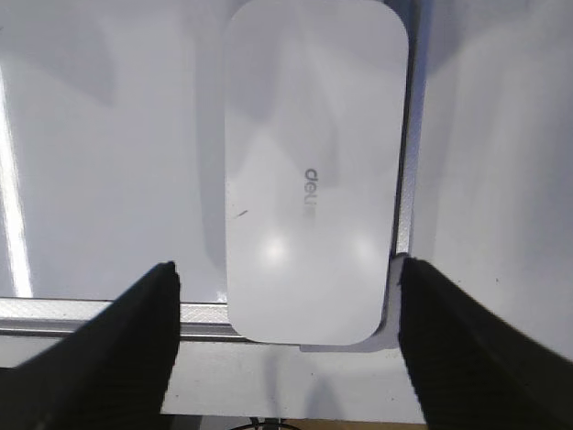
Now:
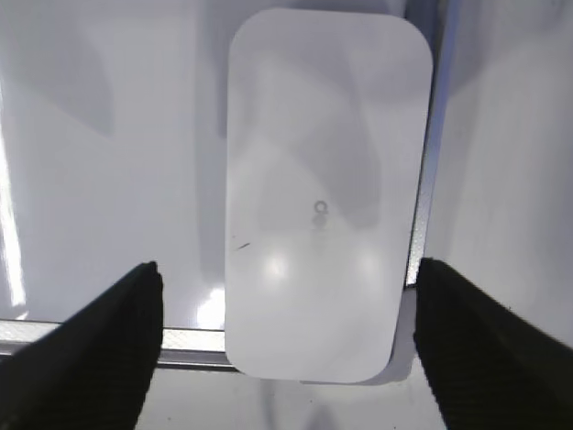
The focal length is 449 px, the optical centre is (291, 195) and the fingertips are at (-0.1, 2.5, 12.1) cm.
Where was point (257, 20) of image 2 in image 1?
[249, 10]
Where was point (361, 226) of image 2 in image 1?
[349, 197]
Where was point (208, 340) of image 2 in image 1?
[214, 313]
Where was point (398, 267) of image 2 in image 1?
[384, 232]
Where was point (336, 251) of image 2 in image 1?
[327, 219]
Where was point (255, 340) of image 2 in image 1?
[257, 305]
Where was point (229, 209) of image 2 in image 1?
[227, 178]
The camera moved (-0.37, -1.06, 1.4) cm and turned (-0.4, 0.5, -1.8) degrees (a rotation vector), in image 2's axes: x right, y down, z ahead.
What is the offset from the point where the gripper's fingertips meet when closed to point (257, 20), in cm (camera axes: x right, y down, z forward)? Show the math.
In image 1: (249, 10)
Lens distortion: small
Without the rotation = (249, 10) rotated by (0.4, -0.5, 1.8) degrees = (251, 5)
Parallax in y = 5 - 20 = -15 px
Pixels from centre = 5 - 195 = -190 px
Depth = (focal length * move down - pixels from centre * move ahead) / parallax = (449 * (-1.06) - (-190) * 1.4) / (-15) = (-475.94 - (-266)) / (-15) = -209.94 / (-15) = 14.0 cm
Right of the camera = (x - centre x) * depth / focal length = (257 - 291) * 14.0 / 449 = -1.1 cm
Down from the camera = (y - centre y) * depth / focal length = (20 - 195) * 14.0 / 449 = -5.5 cm
From the fingertips = (right, down, depth) - fingertips = (-1.1, -5.5, 14.0) - (-0.1, 2.5, 12.1) = (-1.0, -8.0, 1.9) cm
Is that point where the fingertips would close? no
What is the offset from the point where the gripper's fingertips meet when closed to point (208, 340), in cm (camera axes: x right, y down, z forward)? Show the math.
In image 1: (214, 313)
Lens distortion: small
Without the rotation = (214, 313) rotated by (0.4, -0.5, 1.8) degrees = (206, 307)
Parallax in y = 307 - 340 = -33 px
Pixels from centre = 307 - 195 = 112 px
Depth = (focal length * move down - pixels from centre * move ahead) / parallax = (449 * (-1.06) - 112 * 1.4) / (-33) = (-475.94 - 156.8) / (-33) = -632.74 / (-33) = 19.2 cm
Right of the camera = (x - centre x) * depth / focal length = (208 - 291) * 19.2 / 449 = -3.5 cm
Down from the camera = (y - centre y) * depth / focal length = (340 - 195) * 19.2 / 449 = 6.2 cm
From the fingertips = (right, down, depth) - fingertips = (-3.5, 6.2, 19.2) - (-0.1, 2.5, 12.1) = (-3.4, 3.7, 7.1) cm
Is that point where the fingertips would close? no
